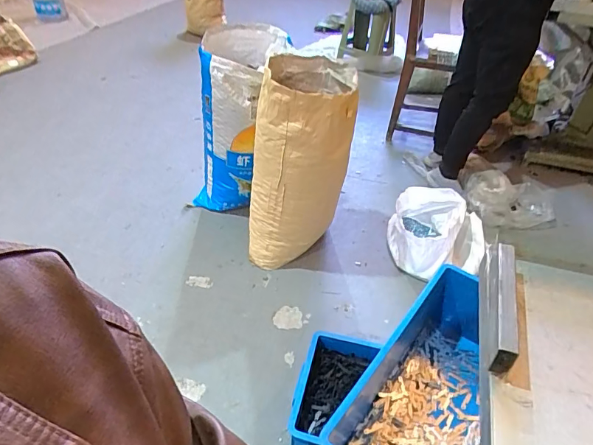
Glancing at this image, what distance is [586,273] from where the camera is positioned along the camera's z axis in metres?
0.58

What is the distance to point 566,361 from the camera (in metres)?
0.47

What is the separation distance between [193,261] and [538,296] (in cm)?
139.7

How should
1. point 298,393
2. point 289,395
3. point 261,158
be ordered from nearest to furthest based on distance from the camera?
point 298,393 → point 289,395 → point 261,158

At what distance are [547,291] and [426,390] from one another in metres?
0.63

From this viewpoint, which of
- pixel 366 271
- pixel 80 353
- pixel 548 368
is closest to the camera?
pixel 80 353

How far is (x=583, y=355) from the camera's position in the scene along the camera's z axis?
0.48 m

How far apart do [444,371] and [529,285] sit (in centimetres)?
65.9

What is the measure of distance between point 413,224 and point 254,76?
0.96m

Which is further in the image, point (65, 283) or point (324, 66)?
point (324, 66)

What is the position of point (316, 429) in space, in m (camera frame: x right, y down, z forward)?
(0.048, 0.509, 1.079)

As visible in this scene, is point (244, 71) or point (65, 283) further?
point (244, 71)

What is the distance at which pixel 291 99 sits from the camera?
1.27m

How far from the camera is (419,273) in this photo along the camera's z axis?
1.71 metres

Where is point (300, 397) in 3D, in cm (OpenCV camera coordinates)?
(1.0, 41.6, 104.3)

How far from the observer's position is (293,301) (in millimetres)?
1596

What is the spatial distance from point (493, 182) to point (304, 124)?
1244 millimetres

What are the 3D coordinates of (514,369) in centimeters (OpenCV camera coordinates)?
(22.5, 15.2, 45.3)

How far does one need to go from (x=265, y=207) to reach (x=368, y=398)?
784mm

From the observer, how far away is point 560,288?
1.851ft

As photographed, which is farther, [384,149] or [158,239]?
[384,149]

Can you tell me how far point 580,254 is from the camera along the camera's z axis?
0.59 meters

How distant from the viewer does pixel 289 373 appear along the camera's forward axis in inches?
53.18
